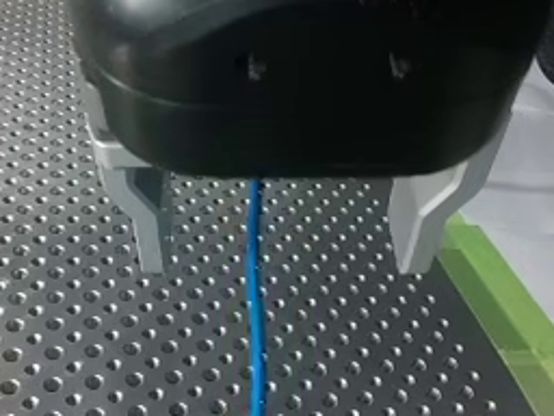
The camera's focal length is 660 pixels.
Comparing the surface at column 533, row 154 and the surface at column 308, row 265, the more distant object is the surface at column 533, row 154.
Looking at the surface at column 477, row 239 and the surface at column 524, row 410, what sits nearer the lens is the surface at column 524, row 410.
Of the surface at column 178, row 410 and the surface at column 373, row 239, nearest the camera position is the surface at column 178, row 410.
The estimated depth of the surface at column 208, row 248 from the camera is 0.421 m.
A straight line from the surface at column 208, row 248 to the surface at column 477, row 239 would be 0.201 m long.
